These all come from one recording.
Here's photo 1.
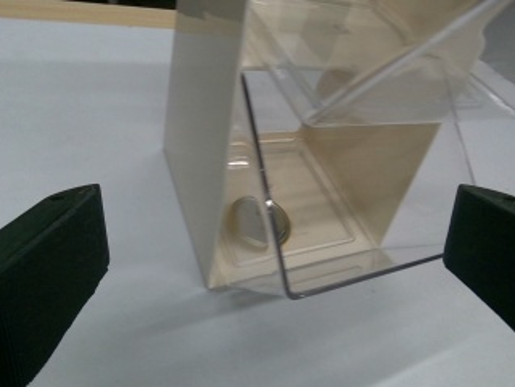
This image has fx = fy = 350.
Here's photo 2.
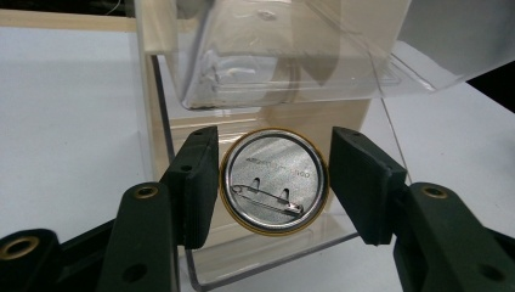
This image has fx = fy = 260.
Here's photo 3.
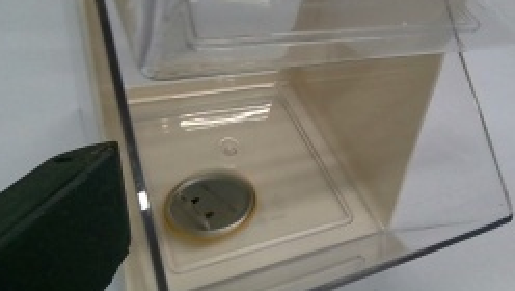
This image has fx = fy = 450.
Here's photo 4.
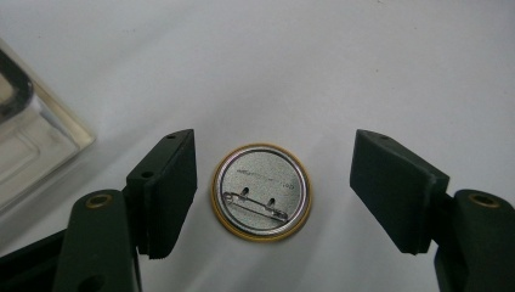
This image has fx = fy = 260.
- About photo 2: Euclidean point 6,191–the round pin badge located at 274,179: 19.5 cm.
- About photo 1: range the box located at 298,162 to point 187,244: 12.7 cm.
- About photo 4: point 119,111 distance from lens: 12.9 cm.
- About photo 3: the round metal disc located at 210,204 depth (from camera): 23.1 cm.
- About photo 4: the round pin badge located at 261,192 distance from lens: 11.7 cm.
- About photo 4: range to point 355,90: 15.0 cm.
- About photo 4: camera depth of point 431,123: 14.5 cm.
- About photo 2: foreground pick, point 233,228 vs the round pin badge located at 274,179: The round pin badge located at 274,179.
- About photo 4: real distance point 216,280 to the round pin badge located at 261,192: 3.9 cm.
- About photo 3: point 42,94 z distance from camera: 27.1 cm.
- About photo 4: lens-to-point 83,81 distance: 13.2 cm.
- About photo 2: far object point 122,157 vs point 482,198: Point 482,198.
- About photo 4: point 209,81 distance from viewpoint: 14.1 cm.
